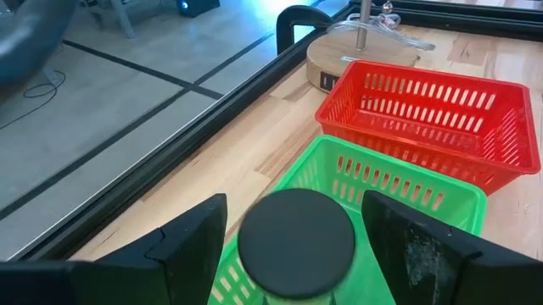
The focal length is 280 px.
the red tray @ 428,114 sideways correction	right by 15cm
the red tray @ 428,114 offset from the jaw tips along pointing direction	18cm
